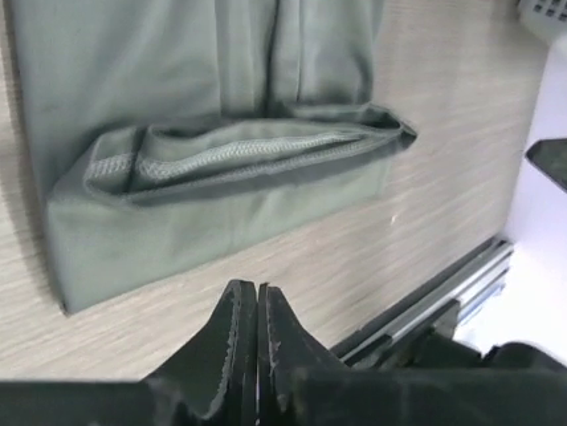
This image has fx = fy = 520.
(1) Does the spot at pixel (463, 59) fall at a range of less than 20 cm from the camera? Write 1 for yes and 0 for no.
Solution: 0
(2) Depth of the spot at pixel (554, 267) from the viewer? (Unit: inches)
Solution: 30.2
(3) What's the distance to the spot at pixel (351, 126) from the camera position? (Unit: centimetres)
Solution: 30.1
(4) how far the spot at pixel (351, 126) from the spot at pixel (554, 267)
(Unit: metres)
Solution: 0.601
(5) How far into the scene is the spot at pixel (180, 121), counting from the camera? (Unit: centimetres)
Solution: 23.2
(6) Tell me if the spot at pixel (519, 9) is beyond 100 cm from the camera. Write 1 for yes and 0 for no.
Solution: 0
